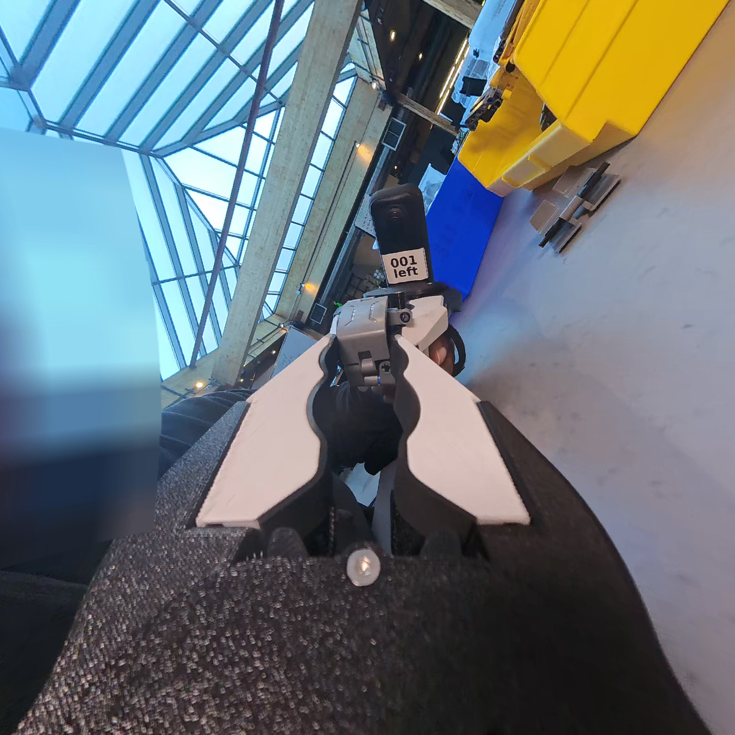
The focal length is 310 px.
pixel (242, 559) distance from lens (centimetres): 6
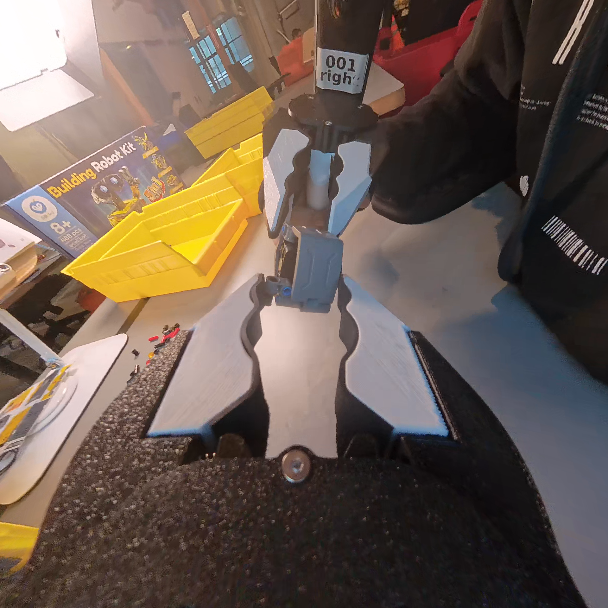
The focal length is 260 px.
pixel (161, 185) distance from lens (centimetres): 64
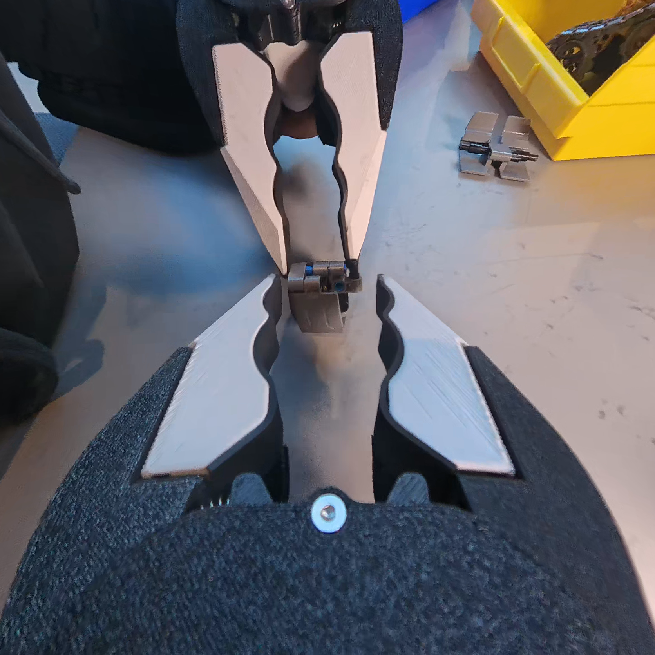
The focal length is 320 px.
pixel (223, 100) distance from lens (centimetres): 13
